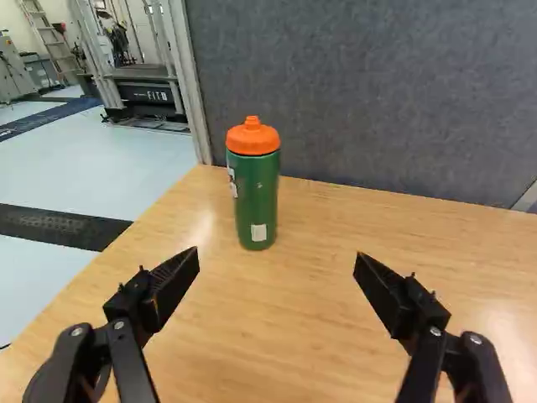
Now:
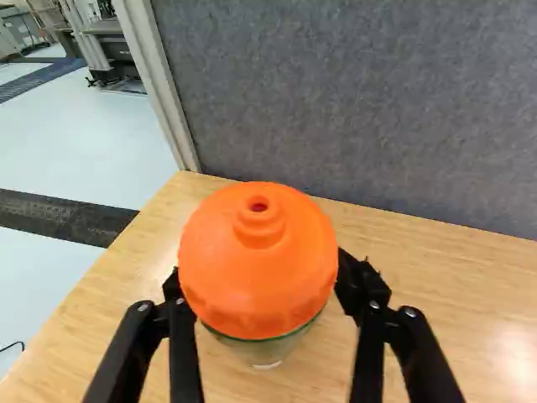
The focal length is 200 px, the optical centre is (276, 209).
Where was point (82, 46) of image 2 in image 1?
[100, 88]
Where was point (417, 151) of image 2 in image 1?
[350, 139]
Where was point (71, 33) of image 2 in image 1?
[92, 77]
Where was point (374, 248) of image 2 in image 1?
[330, 200]
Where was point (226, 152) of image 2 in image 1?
hidden
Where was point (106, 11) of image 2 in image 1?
[119, 60]
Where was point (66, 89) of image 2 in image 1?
[81, 124]
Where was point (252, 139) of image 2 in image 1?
hidden
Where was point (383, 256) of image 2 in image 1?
[335, 204]
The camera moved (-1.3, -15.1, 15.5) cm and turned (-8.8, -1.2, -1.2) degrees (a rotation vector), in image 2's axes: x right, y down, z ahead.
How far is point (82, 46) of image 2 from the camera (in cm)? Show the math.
Match in image 1: (100, 88)
Lens distortion: too large to triangulate
Depth: about 204.1 cm
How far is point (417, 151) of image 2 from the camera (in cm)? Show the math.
Match in image 1: (350, 139)
Lens distortion: small
Without the rotation = (350, 139) rotated by (8.8, 1.2, 1.2) degrees = (362, 103)
Shift in x = 362 - 417 = -55 px
Pixels from centre = 362 - 276 = 86 px
Depth = (focal length * move right - pixels from centre * move ahead) / shift = (200 * (-1.3) - 86 * 15.5) / (-55) = (-260 - 1333) / (-55) = -1593 / (-55) = 29.0 cm
